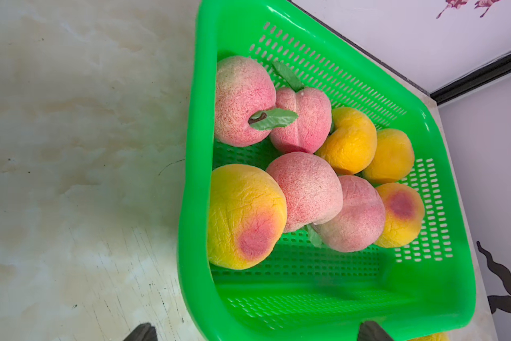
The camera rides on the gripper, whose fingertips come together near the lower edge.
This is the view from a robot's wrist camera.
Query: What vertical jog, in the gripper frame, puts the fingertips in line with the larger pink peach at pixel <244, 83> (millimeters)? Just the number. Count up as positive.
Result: 61
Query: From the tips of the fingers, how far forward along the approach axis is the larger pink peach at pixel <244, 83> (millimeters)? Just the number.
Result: 165
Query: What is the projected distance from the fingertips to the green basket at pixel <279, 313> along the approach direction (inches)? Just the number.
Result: 2.9
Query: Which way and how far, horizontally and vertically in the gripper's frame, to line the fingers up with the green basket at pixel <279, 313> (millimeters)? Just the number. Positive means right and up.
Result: [19, -76]
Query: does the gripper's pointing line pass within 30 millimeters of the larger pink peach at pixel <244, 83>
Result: No
